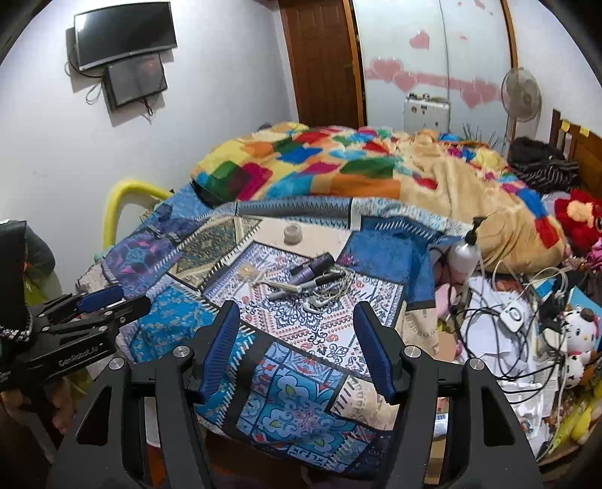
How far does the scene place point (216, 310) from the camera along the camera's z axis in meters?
0.383

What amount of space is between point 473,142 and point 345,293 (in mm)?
1172

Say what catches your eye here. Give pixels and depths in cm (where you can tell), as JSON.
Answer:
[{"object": "colourful blanket", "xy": [358, 166], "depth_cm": 59.3}, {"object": "white pump bottle", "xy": [467, 252], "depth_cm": 35.9}, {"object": "small tape roll", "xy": [292, 233], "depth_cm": 47.0}, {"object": "crumpled clear wrapper", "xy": [250, 270]}, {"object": "patchwork-covered bed", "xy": [301, 406], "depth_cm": 26.4}]

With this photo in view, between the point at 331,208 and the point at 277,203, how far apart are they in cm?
16.5

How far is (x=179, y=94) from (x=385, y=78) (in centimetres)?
165.2

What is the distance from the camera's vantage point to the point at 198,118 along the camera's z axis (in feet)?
4.693

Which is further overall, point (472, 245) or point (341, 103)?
point (341, 103)

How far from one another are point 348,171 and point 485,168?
0.717 m

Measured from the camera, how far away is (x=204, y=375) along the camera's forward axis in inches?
2.96

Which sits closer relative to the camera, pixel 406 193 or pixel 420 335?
pixel 420 335

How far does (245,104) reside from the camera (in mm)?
1858

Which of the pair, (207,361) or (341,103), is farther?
(341,103)

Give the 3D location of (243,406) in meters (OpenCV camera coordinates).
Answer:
(-0.080, 0.249, 0.301)

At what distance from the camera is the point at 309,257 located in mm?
444

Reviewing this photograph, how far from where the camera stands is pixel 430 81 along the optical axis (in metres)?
1.319

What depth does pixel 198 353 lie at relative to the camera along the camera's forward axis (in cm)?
8.3

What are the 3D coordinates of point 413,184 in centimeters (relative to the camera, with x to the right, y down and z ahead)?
(30.6, -16.7, 52.6)

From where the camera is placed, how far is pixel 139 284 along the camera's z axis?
45.6 cm
